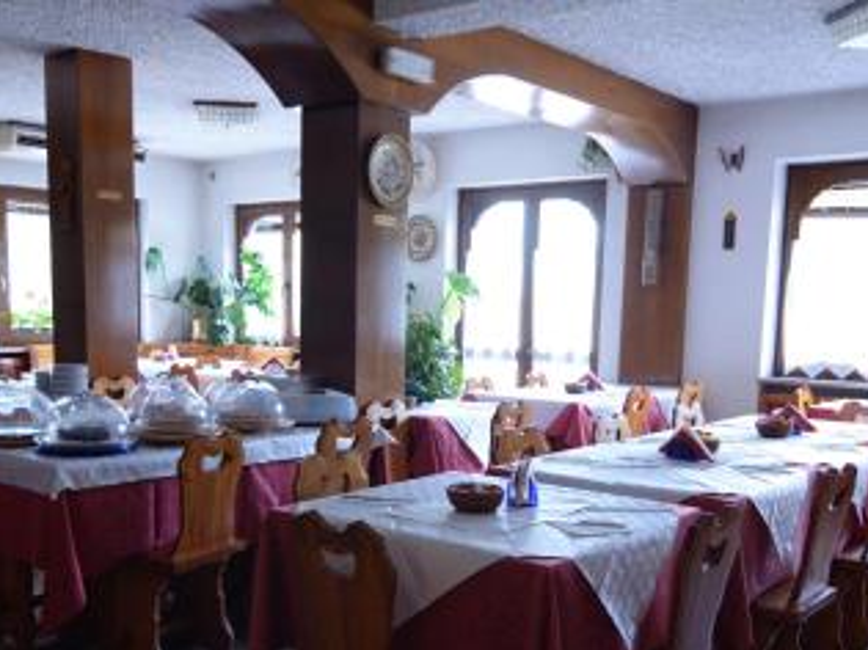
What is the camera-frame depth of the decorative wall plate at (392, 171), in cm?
448.4
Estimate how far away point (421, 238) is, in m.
7.932
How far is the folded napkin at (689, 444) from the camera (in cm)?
328.1
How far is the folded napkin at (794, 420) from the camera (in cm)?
412.3
